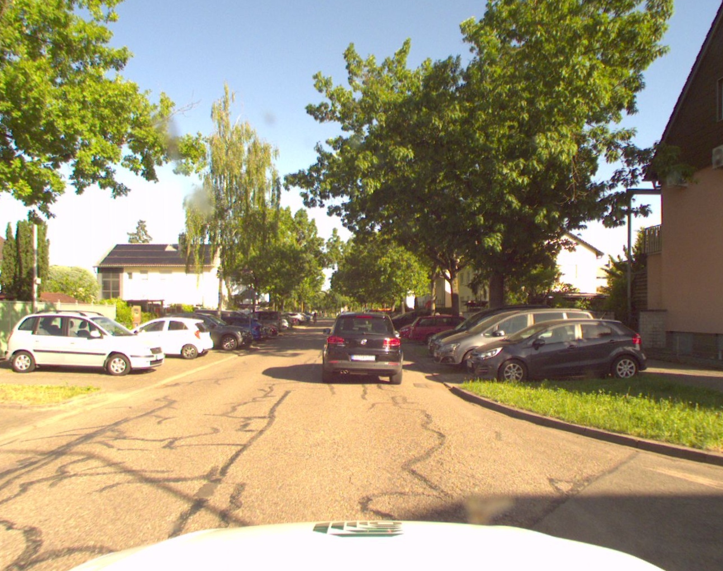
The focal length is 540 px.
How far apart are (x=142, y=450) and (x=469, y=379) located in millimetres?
9125

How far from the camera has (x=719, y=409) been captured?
8210 millimetres

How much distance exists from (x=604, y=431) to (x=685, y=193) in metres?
16.0

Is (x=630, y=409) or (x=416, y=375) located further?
(x=416, y=375)

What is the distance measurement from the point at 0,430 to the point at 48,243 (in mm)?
15638

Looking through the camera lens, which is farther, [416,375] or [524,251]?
[524,251]

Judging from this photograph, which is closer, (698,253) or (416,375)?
(416,375)

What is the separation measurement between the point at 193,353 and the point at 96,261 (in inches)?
1713

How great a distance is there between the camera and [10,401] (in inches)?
373

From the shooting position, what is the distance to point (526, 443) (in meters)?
6.53

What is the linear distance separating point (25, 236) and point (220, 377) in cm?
1192

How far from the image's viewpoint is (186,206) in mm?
27810

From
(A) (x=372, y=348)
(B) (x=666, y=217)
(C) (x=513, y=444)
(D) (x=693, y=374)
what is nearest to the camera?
(C) (x=513, y=444)

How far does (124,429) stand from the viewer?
760cm

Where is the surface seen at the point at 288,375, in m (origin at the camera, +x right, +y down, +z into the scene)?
(-1.97, 2.36, 14.21)

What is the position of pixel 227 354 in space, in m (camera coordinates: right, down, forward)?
(-5.79, 2.93, 22.97)

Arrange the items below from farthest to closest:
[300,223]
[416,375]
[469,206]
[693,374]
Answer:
[300,223]
[469,206]
[416,375]
[693,374]

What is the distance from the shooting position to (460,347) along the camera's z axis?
14.9m

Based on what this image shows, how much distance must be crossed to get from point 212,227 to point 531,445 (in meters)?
22.2

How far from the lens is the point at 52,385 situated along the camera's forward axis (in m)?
12.4

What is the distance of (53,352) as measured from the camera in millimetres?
14011

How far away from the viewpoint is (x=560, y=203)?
17.6 m

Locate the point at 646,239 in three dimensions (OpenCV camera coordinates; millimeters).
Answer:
(11604, -1808, 22520)
